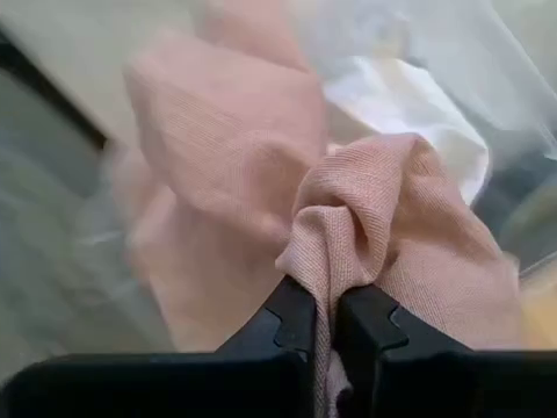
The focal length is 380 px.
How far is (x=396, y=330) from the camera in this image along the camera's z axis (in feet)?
0.214

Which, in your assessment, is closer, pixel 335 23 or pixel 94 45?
pixel 335 23

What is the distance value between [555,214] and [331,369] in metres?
0.302

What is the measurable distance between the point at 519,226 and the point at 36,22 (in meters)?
0.475

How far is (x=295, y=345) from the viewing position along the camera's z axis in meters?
0.060

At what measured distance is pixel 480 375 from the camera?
0.116 ft

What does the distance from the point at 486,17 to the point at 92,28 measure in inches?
13.38

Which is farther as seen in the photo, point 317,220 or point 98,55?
point 98,55

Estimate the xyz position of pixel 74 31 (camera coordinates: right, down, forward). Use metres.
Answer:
(-0.192, -0.167, 0.360)

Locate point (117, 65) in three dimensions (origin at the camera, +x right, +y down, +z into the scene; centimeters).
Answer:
(-15.3, -13.7, 36.4)

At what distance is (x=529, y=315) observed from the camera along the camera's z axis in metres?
0.326

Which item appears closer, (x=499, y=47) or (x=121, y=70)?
(x=499, y=47)

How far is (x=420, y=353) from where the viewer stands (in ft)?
0.188

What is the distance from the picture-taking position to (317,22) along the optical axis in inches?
12.15

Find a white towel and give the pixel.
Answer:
[418,110]

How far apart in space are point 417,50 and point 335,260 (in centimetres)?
27.1

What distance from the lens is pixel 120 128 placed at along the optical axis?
0.384 meters

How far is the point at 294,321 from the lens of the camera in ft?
0.226
